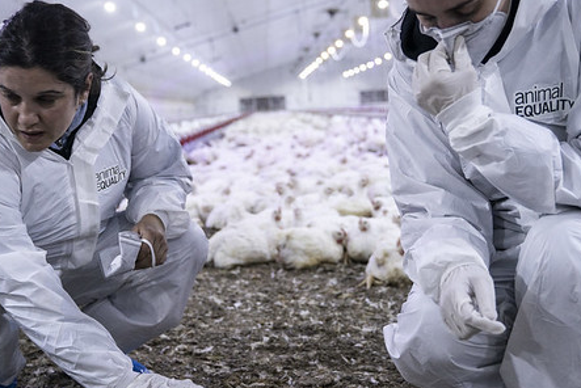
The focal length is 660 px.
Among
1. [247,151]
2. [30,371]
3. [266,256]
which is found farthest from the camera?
[247,151]

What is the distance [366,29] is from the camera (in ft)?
55.4

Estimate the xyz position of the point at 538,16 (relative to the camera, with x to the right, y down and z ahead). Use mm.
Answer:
(588, -422, 1549)

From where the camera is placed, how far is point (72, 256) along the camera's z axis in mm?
2246

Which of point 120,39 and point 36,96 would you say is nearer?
point 36,96

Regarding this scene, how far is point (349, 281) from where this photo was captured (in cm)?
356

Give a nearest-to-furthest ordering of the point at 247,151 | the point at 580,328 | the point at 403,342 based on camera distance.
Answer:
the point at 580,328, the point at 403,342, the point at 247,151

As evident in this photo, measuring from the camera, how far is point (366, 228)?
3908 mm

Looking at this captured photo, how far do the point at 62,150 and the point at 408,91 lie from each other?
113cm

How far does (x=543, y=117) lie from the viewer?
167cm

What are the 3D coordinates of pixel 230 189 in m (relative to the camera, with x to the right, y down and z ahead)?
(-0.54, -0.04, 5.85)

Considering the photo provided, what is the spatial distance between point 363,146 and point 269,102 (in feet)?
126

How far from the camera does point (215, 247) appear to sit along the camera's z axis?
3.99 metres

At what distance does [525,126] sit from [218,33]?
80.1 feet

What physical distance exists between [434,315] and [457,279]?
0.19m

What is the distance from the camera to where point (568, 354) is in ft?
4.63

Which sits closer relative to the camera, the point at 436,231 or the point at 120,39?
the point at 436,231

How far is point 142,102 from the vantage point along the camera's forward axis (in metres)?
2.47

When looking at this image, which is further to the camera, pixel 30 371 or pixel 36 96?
pixel 30 371

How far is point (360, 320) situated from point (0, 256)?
5.21ft

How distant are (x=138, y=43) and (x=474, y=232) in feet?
72.9

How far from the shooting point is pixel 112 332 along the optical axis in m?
2.36

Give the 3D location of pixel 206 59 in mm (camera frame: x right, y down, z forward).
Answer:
(-3974, -6378, 31087)
